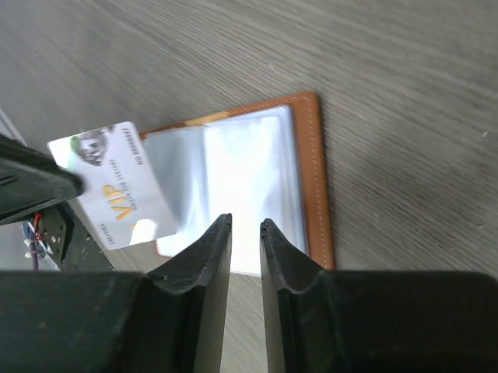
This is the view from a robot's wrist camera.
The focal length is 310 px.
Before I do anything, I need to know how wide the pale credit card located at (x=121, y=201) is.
roughly 5.3 centimeters
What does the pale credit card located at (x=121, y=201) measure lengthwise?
roughly 8.1 centimeters
